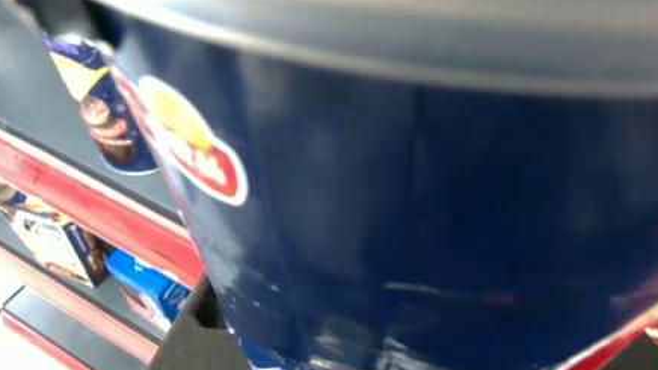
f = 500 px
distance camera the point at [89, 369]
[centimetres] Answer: 107.2
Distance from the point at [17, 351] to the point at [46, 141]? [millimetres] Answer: 1053
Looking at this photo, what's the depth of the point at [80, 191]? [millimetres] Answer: 373
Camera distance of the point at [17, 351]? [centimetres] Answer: 119.7
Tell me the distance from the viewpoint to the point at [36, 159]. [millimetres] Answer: 384
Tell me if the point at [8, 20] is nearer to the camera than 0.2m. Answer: No.
